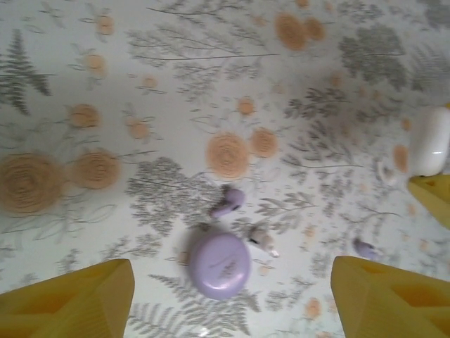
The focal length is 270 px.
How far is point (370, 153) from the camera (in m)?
0.334
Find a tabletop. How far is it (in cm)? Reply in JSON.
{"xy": [141, 63], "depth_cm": 22.2}
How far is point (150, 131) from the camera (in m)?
0.216
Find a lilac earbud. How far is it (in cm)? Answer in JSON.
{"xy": [228, 201], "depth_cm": 22.8}
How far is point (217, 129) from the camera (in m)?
0.243
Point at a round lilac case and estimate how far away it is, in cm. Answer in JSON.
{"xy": [220, 265], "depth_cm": 19.9}
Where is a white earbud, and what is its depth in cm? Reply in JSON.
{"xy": [261, 238], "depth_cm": 22.9}
